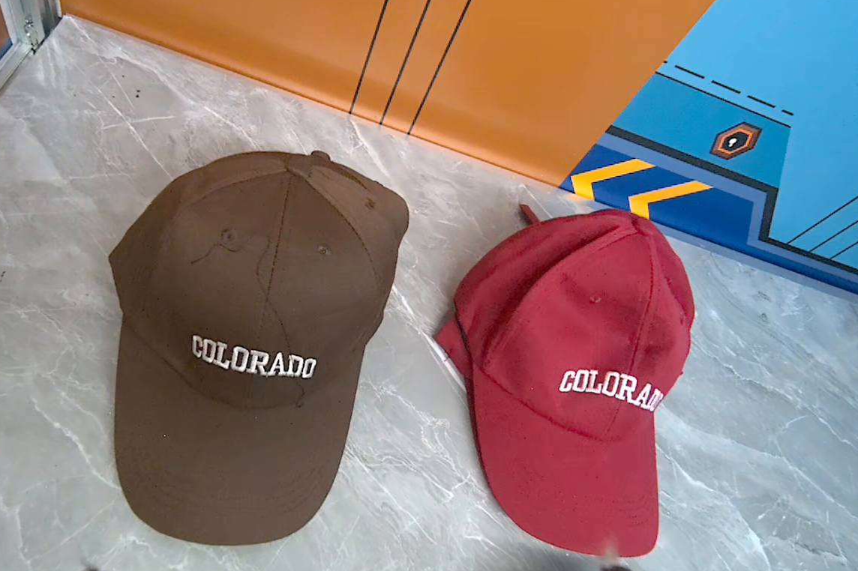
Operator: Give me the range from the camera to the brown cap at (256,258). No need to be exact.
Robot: Close to 11in.
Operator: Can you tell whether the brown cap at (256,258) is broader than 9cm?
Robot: yes
